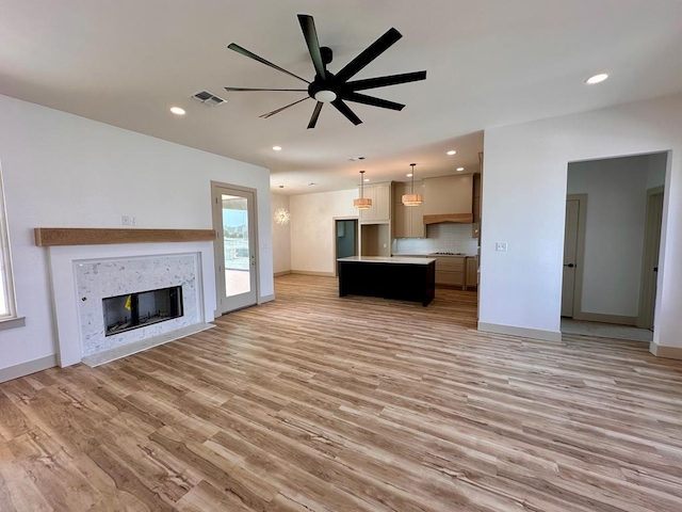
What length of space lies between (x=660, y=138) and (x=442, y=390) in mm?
3739

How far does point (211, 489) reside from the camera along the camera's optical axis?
1.58 m

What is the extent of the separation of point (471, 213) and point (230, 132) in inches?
220

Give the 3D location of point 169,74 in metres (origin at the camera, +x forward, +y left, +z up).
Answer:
(2.46, 1.54, 1.64)

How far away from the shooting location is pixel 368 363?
10.2 feet

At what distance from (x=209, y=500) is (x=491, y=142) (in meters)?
4.71

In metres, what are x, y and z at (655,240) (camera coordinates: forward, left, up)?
(3.95, -4.54, 0.22)

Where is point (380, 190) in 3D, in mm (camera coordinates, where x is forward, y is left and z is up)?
(8016, -1171, 1920)

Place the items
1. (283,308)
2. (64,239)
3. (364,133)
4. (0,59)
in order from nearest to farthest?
(0,59)
(64,239)
(364,133)
(283,308)

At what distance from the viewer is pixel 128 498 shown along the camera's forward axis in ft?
5.04

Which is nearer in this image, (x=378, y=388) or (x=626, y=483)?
(x=626, y=483)

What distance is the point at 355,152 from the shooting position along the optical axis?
4.93 m

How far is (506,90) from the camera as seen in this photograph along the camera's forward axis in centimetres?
280

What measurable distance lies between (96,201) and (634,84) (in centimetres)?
614

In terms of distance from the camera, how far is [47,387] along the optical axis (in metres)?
2.68

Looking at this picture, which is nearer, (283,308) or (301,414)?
(301,414)

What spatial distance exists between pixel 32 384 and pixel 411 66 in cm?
476

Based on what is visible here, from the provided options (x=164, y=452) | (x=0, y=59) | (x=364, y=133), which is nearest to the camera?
(x=164, y=452)

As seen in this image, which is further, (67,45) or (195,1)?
(67,45)

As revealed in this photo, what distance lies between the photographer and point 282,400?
7.95 ft

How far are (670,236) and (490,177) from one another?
6.60 ft

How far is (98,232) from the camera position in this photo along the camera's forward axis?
11.0ft

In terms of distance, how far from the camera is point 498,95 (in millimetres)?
2912
